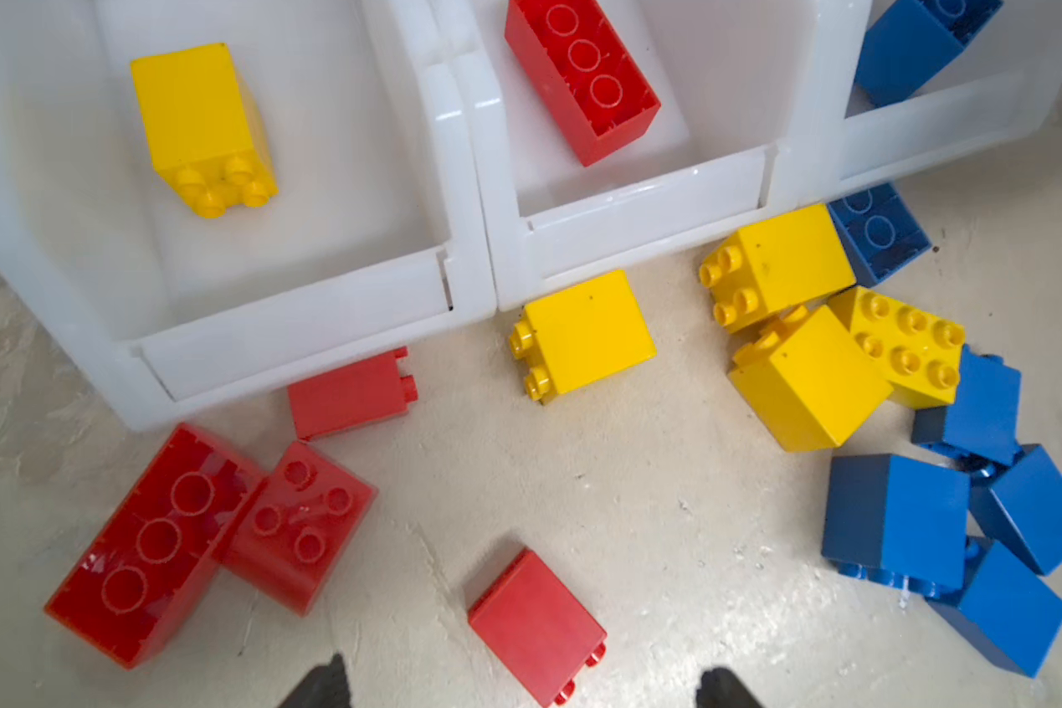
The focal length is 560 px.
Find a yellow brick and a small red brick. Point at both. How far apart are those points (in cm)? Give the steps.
Yellow brick: at (202, 126), depth ≈ 18.3 cm
Small red brick: at (531, 620), depth ≈ 18.9 cm
Gap across the image ≈ 18.7 cm
Depth gap = 18.9 − 18.3 = 0.6 cm
Straight-line distance = √(gap across the image² + depth gap²) = √(18.7² + 0.6²) = 18.7 cm
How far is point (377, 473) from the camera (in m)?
0.205
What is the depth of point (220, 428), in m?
0.202
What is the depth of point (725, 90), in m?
0.211
